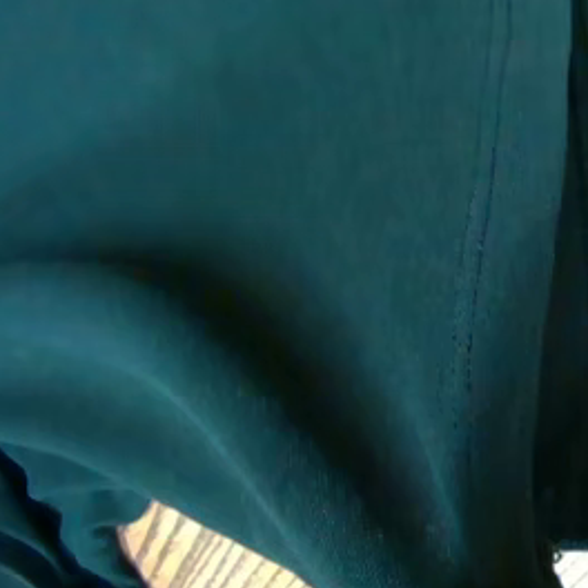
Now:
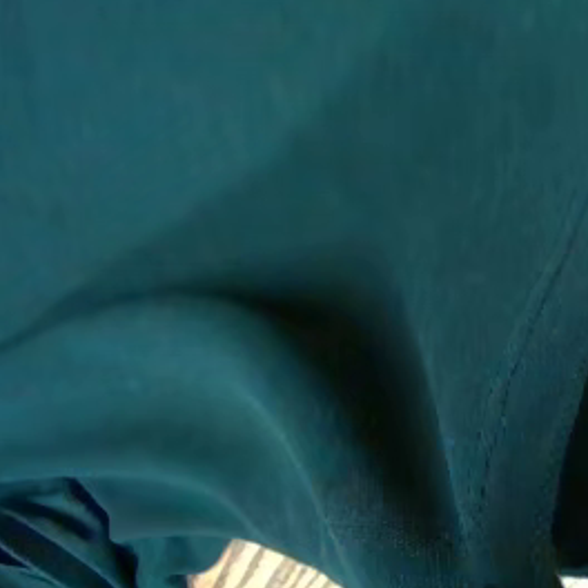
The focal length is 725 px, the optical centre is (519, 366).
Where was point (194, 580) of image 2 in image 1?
[125, 531]
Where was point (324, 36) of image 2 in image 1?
out of view
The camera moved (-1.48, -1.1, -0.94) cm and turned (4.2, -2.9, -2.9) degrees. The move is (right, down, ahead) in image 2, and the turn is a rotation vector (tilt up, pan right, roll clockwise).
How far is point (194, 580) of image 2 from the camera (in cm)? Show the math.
Same point in image 1: (125, 531)
Lens distortion: small
Without the rotation = (125, 531) rotated by (-4.2, 2.9, 2.9) degrees = (156, 564)
Disparity in x = 156 - 194 = -38 px
Pixels from centre = 156 - 519 = -363 px
Depth = (focal length · move right - pixels from centre · move ahead) / disparity = (725 · (-1.48) - (-363) · (-0.94)) / (-38) = (-1073 - 341.22) / (-38) = -1414.22 / (-38) = 37.2 cm
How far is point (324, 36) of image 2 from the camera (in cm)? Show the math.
Same point in image 1: out of view, so can't triangulate
Estimated depth ≈ 23.9 cm
